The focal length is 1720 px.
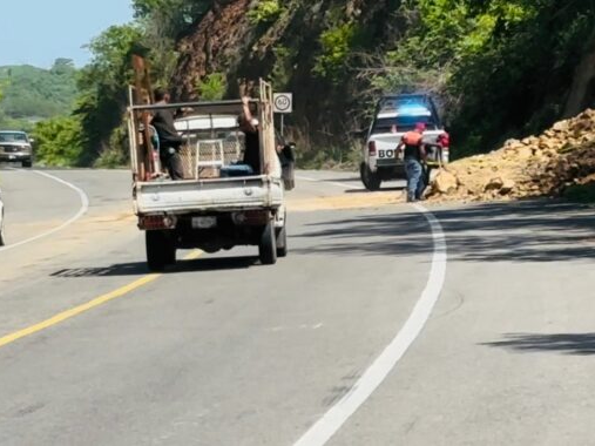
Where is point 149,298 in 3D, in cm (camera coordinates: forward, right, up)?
(1854, -160, -82)

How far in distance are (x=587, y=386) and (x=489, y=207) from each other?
2226cm

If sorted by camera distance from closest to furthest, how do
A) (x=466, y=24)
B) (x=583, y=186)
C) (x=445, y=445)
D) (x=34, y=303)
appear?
(x=445, y=445)
(x=34, y=303)
(x=583, y=186)
(x=466, y=24)

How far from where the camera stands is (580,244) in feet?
75.7

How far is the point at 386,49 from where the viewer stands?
68.4 meters

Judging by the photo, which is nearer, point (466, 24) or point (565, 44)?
point (565, 44)

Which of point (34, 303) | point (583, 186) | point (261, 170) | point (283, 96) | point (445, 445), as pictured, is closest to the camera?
point (445, 445)

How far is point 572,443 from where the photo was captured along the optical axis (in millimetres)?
9283

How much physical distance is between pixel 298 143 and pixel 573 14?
22319mm

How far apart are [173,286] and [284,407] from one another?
922cm

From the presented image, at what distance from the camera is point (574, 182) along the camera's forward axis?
1402 inches

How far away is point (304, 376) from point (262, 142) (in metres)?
10.6

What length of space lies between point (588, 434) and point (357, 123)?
58482mm

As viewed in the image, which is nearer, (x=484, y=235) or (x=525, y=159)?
(x=484, y=235)

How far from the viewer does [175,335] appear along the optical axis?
49.2 ft

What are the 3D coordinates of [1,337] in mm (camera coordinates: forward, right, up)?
(15483, -2667, -1032)

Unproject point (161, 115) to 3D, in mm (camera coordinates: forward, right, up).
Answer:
(22754, -1803, 1422)

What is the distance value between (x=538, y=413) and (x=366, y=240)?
15.7 metres

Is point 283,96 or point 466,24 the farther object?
point 466,24

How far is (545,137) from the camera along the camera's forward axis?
134 ft

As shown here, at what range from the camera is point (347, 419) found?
1019cm

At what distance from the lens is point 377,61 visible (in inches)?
2644

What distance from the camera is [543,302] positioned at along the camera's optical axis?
16.3 m
